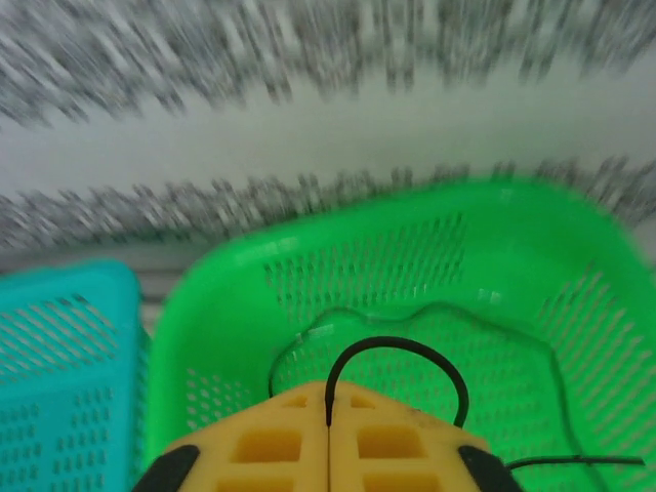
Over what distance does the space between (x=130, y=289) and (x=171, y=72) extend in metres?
0.125

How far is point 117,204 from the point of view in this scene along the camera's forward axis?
0.297 meters

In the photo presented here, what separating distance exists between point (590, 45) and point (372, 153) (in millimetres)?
112

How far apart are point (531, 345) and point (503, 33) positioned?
7.81 inches

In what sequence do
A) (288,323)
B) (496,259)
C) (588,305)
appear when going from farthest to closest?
(288,323) → (496,259) → (588,305)

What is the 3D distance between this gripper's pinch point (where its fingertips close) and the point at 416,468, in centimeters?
3.7

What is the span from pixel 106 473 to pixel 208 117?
18.4 centimetres

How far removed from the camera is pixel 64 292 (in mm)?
257

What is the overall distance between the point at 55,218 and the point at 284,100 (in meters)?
0.233

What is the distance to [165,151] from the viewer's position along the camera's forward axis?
243 millimetres

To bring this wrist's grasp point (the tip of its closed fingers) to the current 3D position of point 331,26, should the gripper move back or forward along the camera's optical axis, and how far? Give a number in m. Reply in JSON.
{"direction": "forward", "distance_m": 0.076}

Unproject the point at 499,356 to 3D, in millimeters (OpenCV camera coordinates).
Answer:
(119, 73, 278)

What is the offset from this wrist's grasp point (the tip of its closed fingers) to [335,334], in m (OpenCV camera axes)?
(0.005, 0.028, 0.208)

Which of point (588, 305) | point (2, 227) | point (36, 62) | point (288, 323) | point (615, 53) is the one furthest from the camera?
point (2, 227)

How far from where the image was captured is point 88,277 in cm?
24.9

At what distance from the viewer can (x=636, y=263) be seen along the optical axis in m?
0.200

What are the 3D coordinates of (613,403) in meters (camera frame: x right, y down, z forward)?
(0.157, 0.084, 0.219)

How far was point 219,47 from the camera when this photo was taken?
7.14 inches

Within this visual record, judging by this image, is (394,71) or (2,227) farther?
(2,227)

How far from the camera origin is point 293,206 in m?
0.287

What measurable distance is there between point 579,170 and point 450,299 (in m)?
0.120

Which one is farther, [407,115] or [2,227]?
[2,227]

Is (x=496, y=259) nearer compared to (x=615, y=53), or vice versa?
(x=615, y=53)

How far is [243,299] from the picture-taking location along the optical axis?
0.261 meters

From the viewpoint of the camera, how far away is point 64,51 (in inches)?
7.39

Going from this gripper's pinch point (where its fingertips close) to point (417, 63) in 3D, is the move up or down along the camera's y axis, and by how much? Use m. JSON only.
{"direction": "up", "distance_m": 0.120}

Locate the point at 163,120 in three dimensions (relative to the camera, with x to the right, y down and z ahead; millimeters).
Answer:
(-91, -72, 222)
